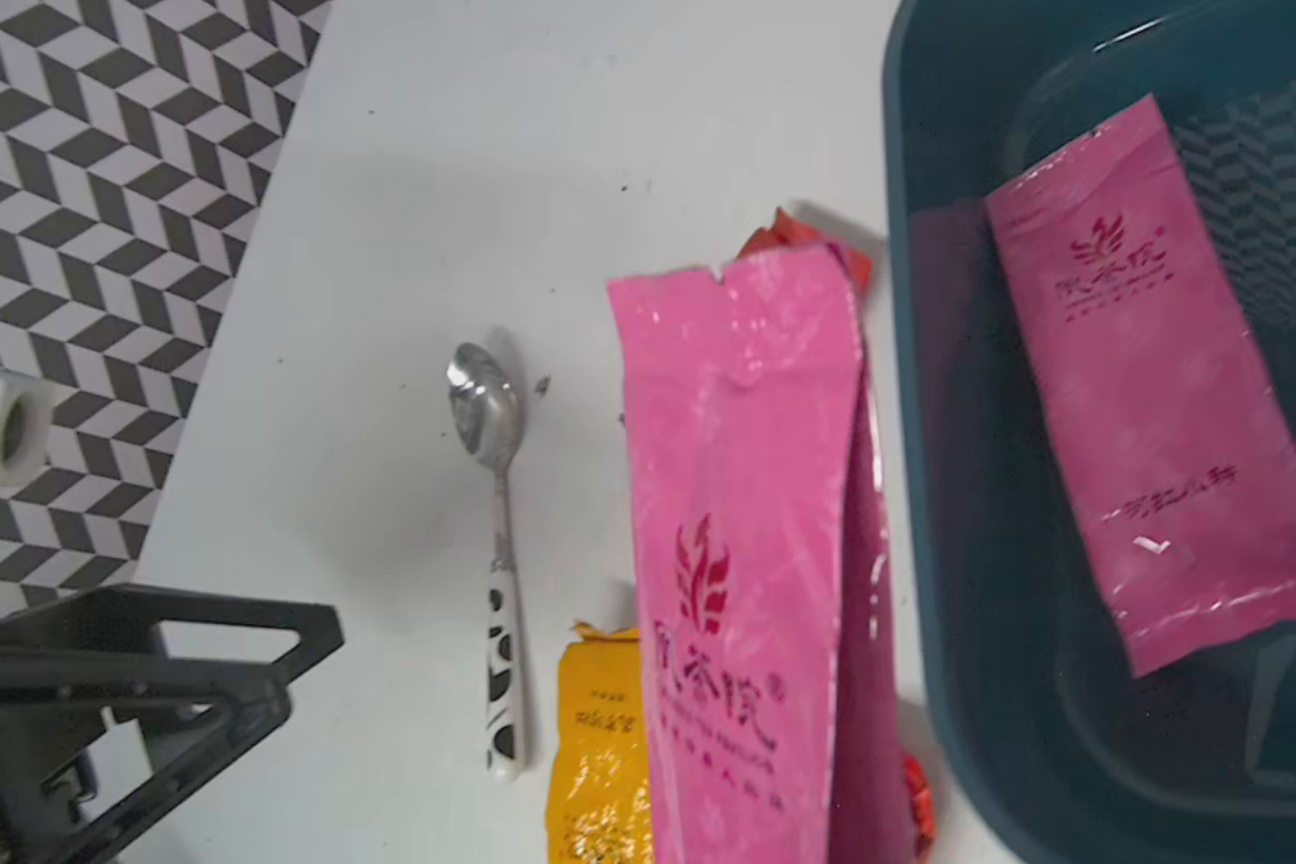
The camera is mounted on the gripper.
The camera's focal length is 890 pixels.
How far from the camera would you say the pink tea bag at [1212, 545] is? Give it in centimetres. 21.2 centimetres
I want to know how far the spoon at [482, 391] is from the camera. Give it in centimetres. 39.4 centimetres
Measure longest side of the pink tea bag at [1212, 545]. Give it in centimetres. 13.2 centimetres
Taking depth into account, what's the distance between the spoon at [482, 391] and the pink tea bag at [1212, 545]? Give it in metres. 0.289 metres
